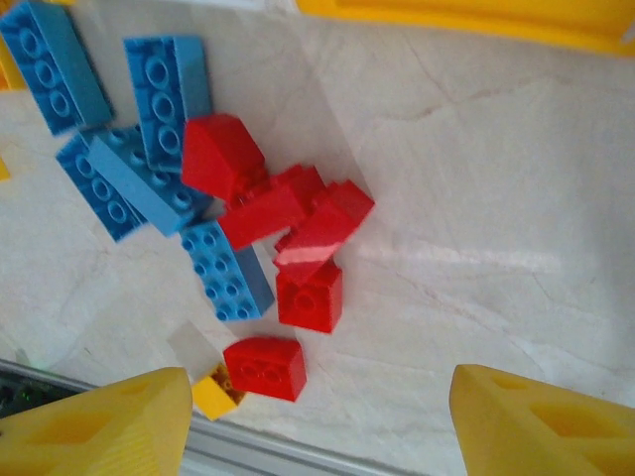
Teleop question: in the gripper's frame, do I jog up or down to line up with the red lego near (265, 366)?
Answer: Down
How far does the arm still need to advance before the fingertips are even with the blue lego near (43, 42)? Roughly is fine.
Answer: ~16 centimeters
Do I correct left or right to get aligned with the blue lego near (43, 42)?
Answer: Left
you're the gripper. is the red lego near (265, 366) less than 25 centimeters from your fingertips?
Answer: Yep
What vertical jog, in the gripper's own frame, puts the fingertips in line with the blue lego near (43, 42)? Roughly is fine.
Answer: Up: 8 centimeters
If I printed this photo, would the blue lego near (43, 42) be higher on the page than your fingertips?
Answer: Yep
